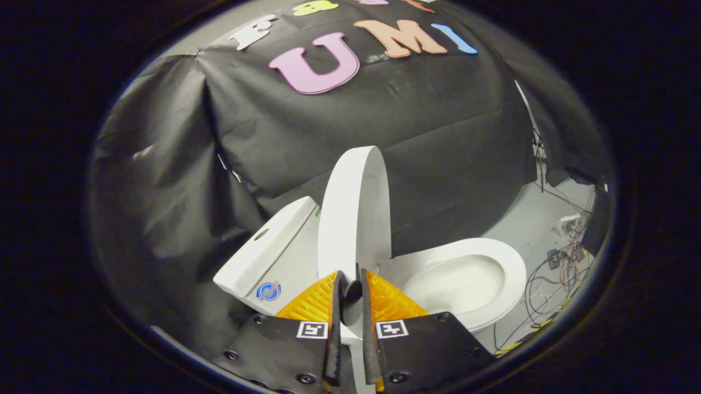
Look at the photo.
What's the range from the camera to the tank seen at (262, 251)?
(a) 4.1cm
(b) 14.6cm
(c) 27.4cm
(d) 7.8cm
(c) 27.4cm
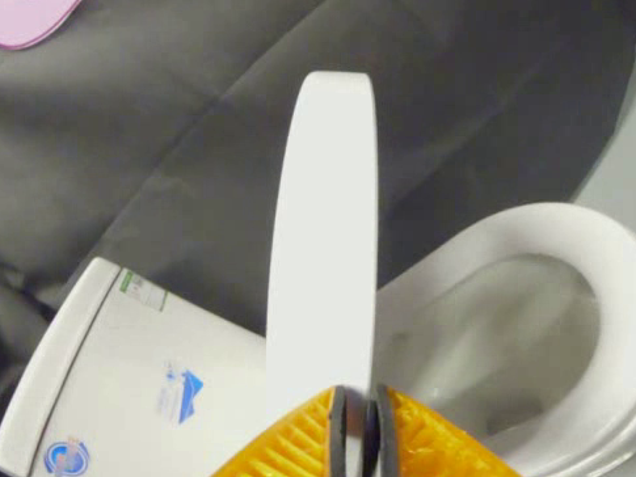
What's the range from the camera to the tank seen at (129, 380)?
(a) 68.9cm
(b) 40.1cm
(b) 40.1cm
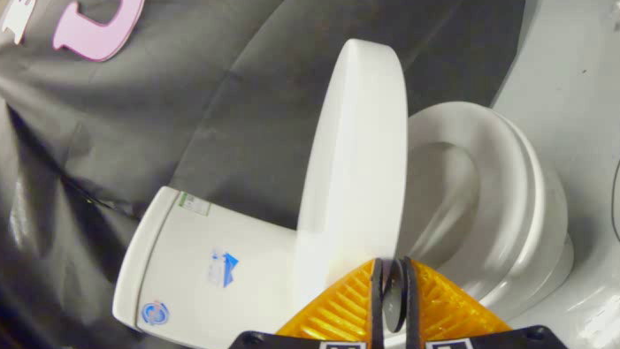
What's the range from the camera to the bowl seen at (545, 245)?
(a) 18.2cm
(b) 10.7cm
(a) 18.2cm
